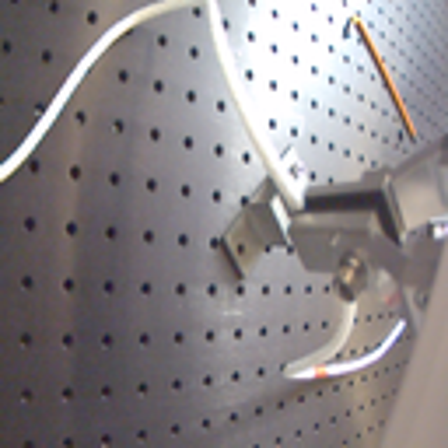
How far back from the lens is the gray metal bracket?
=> 263mm.
